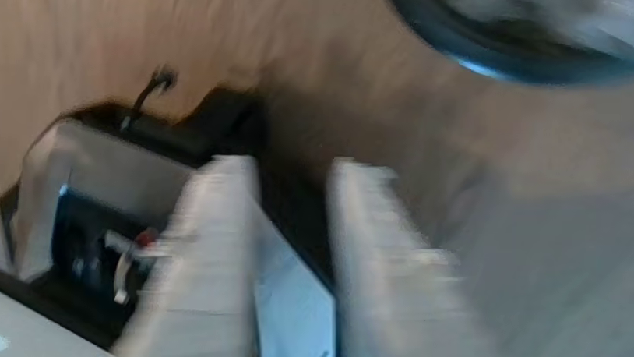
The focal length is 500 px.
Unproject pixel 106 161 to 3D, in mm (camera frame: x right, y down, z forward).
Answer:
(-234, -19, 533)

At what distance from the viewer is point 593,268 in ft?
2.21

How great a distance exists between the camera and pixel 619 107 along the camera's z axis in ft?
1.93

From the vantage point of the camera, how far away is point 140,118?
555 millimetres

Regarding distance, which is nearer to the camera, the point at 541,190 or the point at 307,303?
the point at 307,303

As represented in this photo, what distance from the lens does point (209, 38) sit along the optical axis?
0.72 m

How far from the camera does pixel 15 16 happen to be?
824mm

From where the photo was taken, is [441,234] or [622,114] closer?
[622,114]

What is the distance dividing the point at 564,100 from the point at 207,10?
461 millimetres

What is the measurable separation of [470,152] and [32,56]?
74.7cm

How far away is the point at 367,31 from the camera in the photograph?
2.105 feet

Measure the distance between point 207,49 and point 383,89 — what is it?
0.26m

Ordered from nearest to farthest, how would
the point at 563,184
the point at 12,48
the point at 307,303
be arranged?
1. the point at 307,303
2. the point at 563,184
3. the point at 12,48

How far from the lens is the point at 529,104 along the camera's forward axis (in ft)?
2.02

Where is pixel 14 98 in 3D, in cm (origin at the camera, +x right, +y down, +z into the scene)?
(-58.7, -15.7, 91.2)

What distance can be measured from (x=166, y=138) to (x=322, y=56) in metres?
0.25

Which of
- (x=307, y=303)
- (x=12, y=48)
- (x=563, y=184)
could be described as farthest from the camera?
(x=12, y=48)

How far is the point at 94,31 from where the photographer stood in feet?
2.57

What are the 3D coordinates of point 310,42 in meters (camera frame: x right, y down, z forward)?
(-0.012, -0.177, 0.671)

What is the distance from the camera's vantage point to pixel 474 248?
28.09 inches

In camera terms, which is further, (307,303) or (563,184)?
(563,184)

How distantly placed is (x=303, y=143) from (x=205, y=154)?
241mm

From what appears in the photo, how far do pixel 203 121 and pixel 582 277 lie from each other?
521 mm
